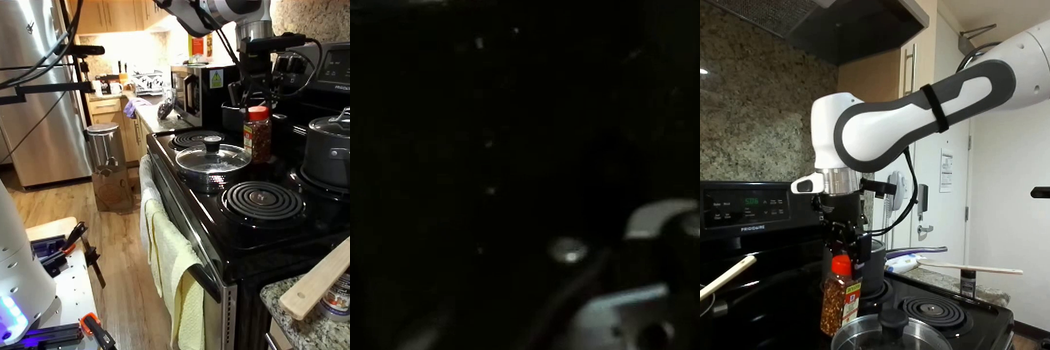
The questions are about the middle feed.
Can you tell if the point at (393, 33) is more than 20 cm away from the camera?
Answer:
yes
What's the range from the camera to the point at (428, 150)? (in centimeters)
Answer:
31.3
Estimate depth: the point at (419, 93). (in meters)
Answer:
0.309
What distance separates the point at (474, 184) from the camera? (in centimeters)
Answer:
31.2
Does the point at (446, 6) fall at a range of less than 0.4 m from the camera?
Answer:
yes
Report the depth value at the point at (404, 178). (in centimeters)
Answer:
31.8
